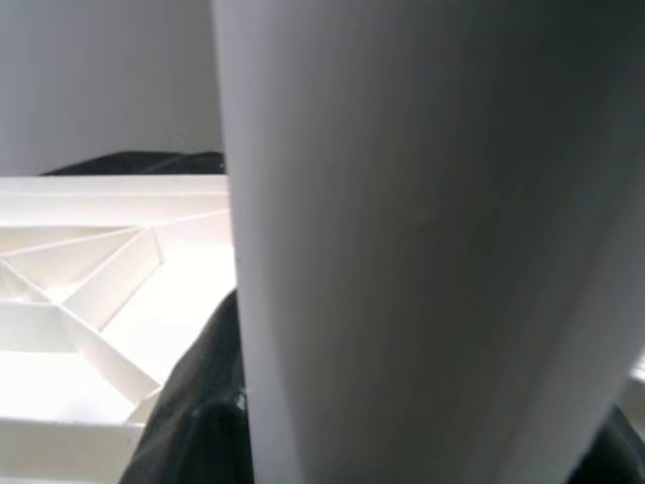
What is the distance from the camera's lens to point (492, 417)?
0.065m

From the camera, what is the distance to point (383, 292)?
5.7 centimetres

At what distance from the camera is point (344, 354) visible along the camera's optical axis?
6.2cm

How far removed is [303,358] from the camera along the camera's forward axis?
64 millimetres

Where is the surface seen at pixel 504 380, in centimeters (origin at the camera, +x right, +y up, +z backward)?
(2.8, -2.2, -6.2)

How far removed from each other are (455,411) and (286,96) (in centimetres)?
5.3

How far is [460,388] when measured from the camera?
0.062m

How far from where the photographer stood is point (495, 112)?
0.046 m

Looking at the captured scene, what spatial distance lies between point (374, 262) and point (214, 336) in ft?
0.107

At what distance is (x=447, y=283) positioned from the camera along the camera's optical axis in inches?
2.16

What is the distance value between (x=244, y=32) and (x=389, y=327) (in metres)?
0.044

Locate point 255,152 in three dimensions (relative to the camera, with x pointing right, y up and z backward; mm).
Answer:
(-9, 12, -58)

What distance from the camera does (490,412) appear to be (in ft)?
0.211

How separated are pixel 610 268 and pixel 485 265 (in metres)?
0.019

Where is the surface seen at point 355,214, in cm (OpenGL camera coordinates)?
(0.4, 0.3, -5.4)

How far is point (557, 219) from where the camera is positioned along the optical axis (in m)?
0.052
